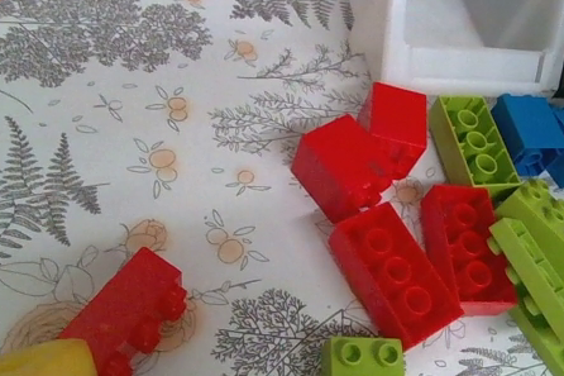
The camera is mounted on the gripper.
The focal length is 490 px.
To shove the floral table cover near (x=118, y=109) toward the middle of the image, which side of it do you press on, right or left? -> left
Treating the image as a 2D array with row 0 at the bottom, is the blue lego near (x=525, y=120) in a lower-numbered row than the red plastic lego brick near (x=407, y=301)? -> no
If someone said the red plastic lego brick near (x=407, y=301) is to the right of the blue lego near (x=525, y=120) in this photo, would they be wrong? -> yes
In a left-right mirrored copy of the photo, which side of the red plastic lego brick near (x=407, y=301) is the blue lego near (x=525, y=120) on, right or left? -> left
In a y-up frame laid over the photo, is the y component of the offset vector from the blue lego near (x=525, y=120) toward the red plastic lego brick near (x=407, y=301) negative or positive? -> negative
